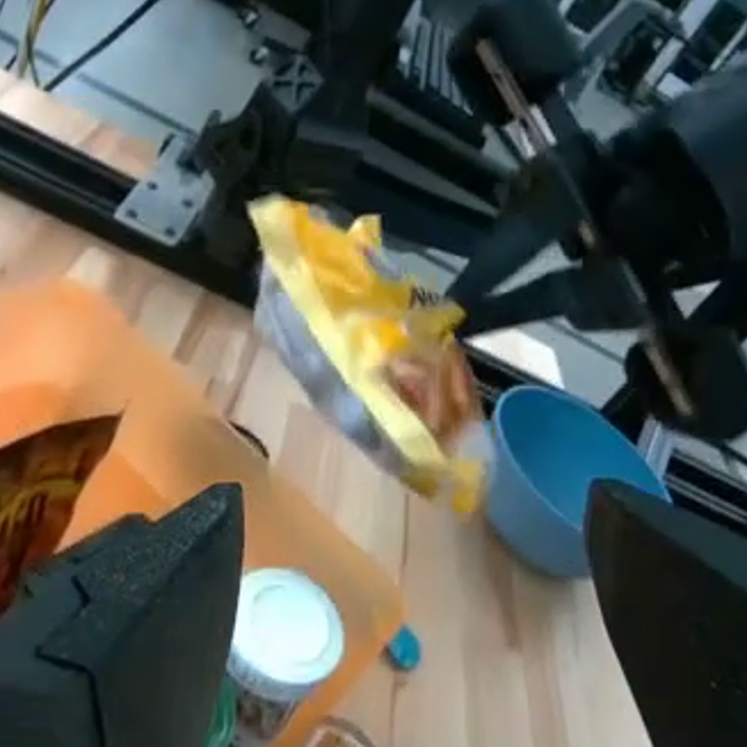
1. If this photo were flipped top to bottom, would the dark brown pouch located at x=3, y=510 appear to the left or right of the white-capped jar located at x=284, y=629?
left
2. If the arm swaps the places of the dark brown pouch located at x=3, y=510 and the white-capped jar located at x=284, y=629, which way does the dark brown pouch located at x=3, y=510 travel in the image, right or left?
right
